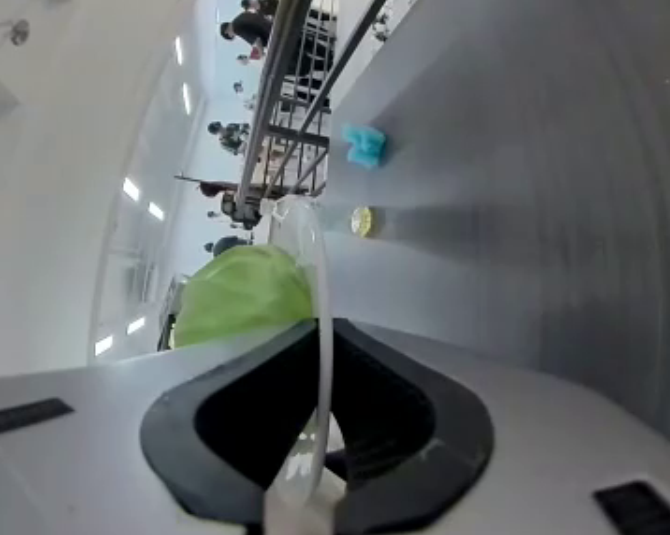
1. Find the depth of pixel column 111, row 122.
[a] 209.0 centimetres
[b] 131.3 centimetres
[a]
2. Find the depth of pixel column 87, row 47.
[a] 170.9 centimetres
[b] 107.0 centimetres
[a]
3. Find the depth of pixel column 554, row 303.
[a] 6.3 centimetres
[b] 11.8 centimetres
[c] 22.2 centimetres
[c]
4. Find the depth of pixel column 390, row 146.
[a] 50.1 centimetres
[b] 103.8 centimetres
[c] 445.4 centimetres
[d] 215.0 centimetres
[a]
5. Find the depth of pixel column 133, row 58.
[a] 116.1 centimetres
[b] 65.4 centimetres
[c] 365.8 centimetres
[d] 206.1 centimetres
[d]
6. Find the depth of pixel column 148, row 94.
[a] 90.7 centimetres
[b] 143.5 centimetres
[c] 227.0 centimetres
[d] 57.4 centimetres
[c]
